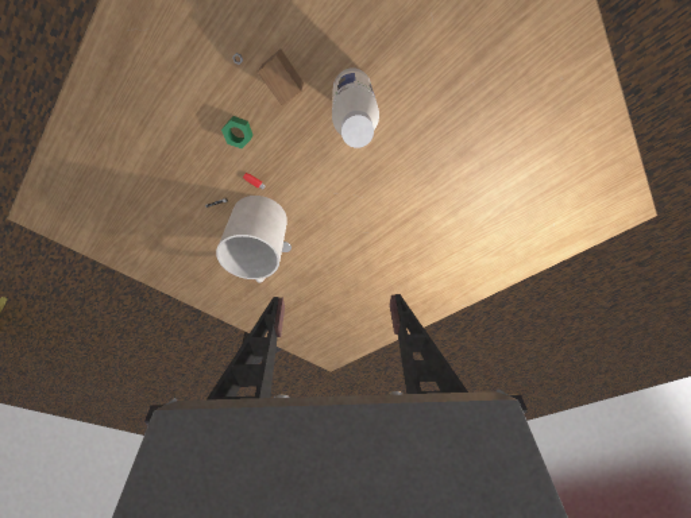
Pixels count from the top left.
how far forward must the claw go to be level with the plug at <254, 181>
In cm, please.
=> 31.9 centimeters in the pointing direction.
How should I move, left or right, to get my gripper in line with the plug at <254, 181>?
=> It's left for the plug at <254, 181>.
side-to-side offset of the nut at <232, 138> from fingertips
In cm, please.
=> That's 13.4 centimeters to the left.
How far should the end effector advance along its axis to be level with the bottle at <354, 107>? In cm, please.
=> 21.7 centimeters or so.
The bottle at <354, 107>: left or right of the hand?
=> Easy: right.
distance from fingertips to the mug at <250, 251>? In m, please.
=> Roughly 0.392 meters.
